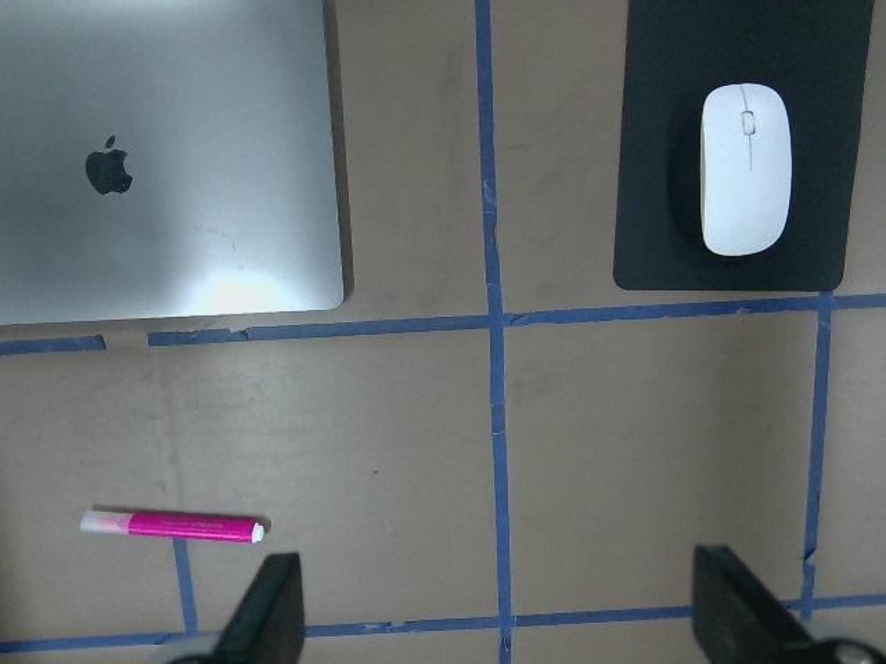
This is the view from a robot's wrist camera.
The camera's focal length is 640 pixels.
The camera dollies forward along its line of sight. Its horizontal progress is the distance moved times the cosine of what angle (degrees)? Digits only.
79
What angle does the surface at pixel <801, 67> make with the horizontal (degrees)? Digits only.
0
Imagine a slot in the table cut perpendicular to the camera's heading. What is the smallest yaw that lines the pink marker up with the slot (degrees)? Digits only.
3
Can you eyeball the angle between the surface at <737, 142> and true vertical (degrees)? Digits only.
81
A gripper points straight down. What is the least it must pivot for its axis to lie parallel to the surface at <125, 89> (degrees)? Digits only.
90
